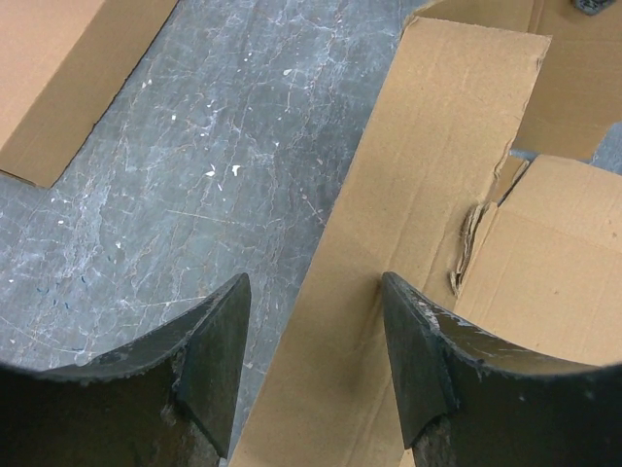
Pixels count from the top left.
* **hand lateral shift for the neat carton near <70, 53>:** 21.7 centimetres left.
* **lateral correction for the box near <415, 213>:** 4.3 centimetres right.
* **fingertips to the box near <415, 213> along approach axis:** 2.4 centimetres.
